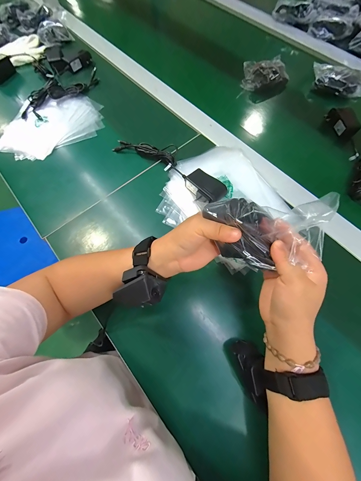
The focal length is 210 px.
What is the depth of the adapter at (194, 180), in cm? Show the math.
Edge pixels: (122, 140), (222, 198)
True size ~ 23.7 cm
Size in the image = sqrt((222 - 122)**2 + (198 - 140)**2) = 116 px
Distance = focal length * true size / size in the image = 210 * 23.7 / 116 = 42.9 cm
